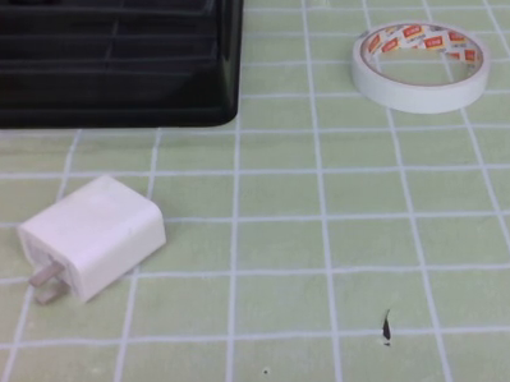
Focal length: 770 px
If you guide a person sharing the camera's view toward the tape roll by clock directions, with 12 straight ahead, is it closer to 3 o'clock or 9 o'clock?
(1) 3 o'clock (2) 9 o'clock
-> 1
A curtain drawn across the picture starting from the right side would cover which first, the tape roll or the white charger?
(1) the white charger (2) the tape roll
-> 2
To crop the white charger out of the photo while keeping the tape roll, which edge should you trim from: top or bottom?
(1) top (2) bottom
-> 2
If this photo were printed on thin paper and viewed from the printed side, on which side would the white charger be: left or right?
(1) right (2) left
-> 2
